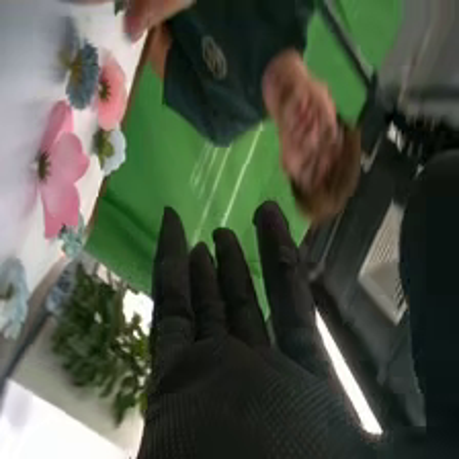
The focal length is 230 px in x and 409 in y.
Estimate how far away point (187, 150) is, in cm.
144.2
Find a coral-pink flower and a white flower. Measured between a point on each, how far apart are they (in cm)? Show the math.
Coral-pink flower: at (60, 160), depth ~ 20.7 cm
White flower: at (15, 294), depth ~ 21.5 cm
Difference in the image plane ~ 8.4 cm
Depth difference = 21.5 - 20.7 = 0.8 cm
Total distance = sqrt(difference in the image plane**2 + depth difference**2) = sqrt(8.4**2 + 0.8**2) = 8.4 cm
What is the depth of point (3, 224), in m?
0.191
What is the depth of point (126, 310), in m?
3.095
